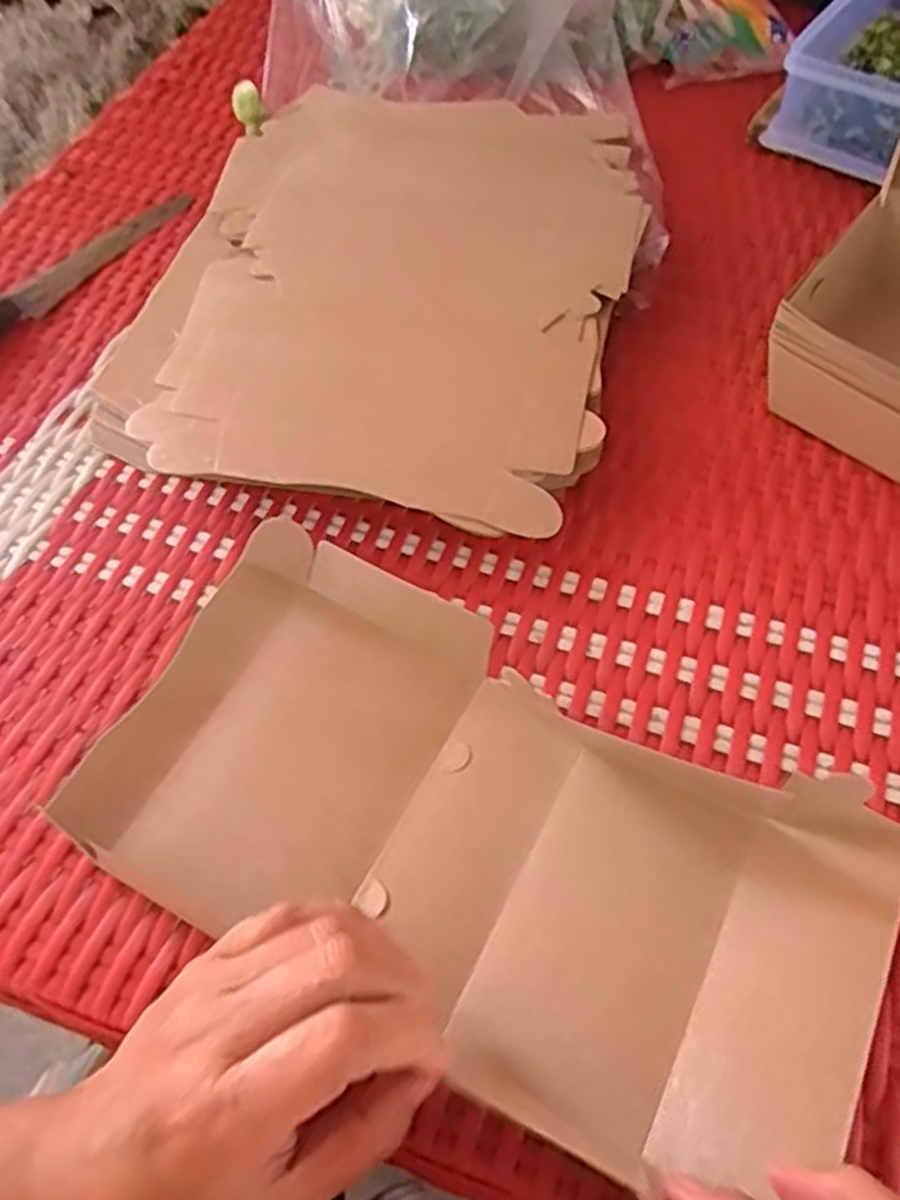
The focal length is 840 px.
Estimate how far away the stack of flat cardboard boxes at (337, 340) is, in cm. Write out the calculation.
Endpoints: (102, 357), (599, 452)
True size ≈ 29.4 cm
Apparent size = sqrt((599 - 102)^2 + (452 - 357)^2) = 506 px
Depth = focal length * true size / apparent size = 840 * 29.4 / 506 = 48.8 cm
